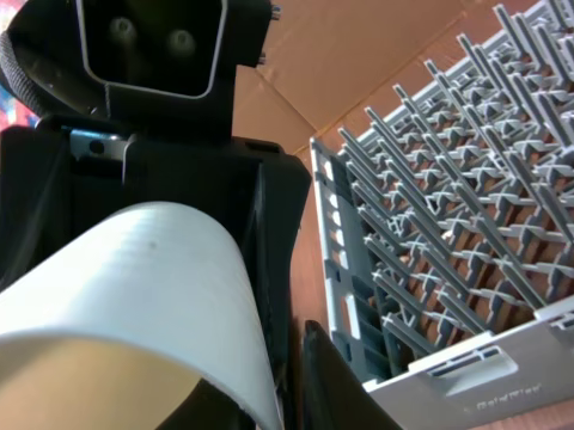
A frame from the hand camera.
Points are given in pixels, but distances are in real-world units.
How far from pixel (194, 24) is pixel (553, 251)? Roughly is fine.
Answer: 38 centimeters.
Pixel (201, 137) is it farther from camera than pixel (539, 293)?
Answer: No.
distance camera pixel (476, 178)
Roughly is fine.
Answer: 48 centimeters.
